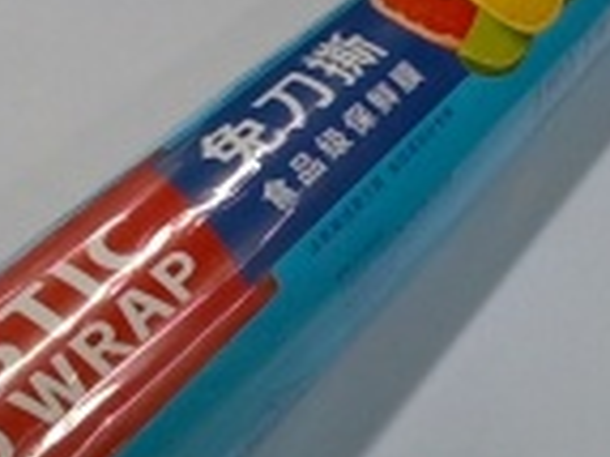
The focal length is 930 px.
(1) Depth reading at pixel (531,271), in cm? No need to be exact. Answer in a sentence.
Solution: Along the camera's viewing axis, pixel (531,271) is 22 cm out.
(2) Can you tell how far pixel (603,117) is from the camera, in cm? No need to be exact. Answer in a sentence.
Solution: The camera depth at pixel (603,117) is 27 cm.
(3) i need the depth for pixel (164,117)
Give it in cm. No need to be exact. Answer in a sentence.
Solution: Pixel (164,117) is at a depth of 28 cm.
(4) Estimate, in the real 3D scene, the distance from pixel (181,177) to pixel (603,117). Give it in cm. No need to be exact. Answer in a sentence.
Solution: Pixel (181,177) and pixel (603,117) sit about 15 cm from each other.
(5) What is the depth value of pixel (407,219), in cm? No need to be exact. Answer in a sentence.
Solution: From where the picture was taken, pixel (407,219) is about 19 cm away.
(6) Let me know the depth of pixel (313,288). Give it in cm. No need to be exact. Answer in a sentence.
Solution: The photo places pixel (313,288) at a depth of 17 cm.
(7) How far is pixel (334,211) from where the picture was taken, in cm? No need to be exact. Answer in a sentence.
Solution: Pixel (334,211) sits 17 cm from the camera.
